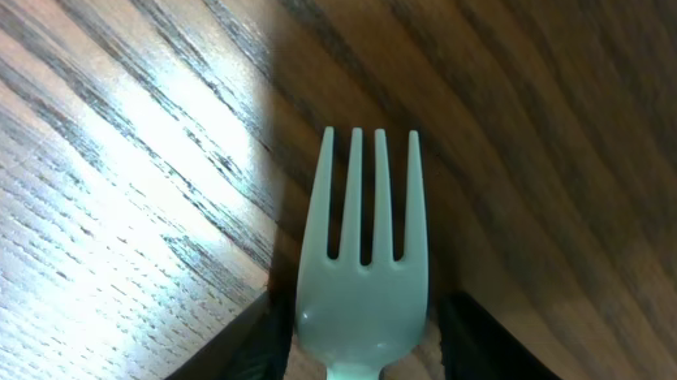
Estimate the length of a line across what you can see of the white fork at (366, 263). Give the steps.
Physical size ≈ 2.5 cm
Endpoints: (300, 260), (428, 266)
Size in pixels = √((428 - 300)² + (266 - 260)²) = 128 px
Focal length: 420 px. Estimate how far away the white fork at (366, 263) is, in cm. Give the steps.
Distance = focal length · physical size / size in pixels = 420 · 2.5 / 128 = 8.2 cm
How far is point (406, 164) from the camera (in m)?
0.083
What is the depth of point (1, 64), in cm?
7.3
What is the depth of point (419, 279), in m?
0.082
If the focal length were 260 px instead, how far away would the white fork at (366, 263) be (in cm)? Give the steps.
Distance = focal length · physical size / size in pixels = 260 · 2.5 / 128 = 5.1 cm
